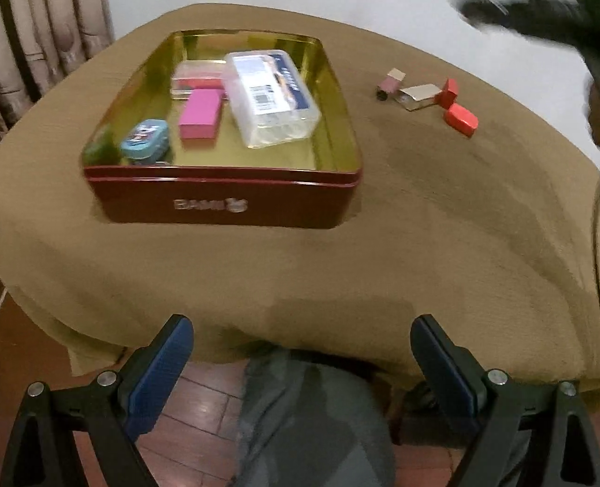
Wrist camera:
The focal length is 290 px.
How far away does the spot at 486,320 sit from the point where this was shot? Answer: 191 mm
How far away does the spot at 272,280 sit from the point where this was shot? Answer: 182 mm
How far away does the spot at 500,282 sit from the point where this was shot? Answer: 210 mm
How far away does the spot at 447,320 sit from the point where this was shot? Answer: 186 mm
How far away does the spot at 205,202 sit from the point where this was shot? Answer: 169 mm
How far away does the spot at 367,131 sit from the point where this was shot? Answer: 273 mm
